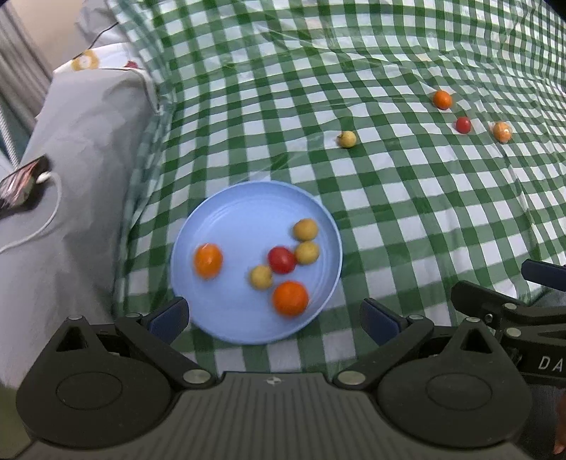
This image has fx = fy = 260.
Width of the orange fruit near (289,299) greater than 5 centimeters? True or false?
False.
Verify: width of the small yellow fruit near (307,251) > 1 centimeter? True or false?
True.
I need to know which is nearer the camera, the orange fruit near (289,299) or the light blue plate near (250,218).
orange fruit
In this image, which is closer: the small yellow fruit near (307,251) or the green checked cloth near (260,83)?
small yellow fruit
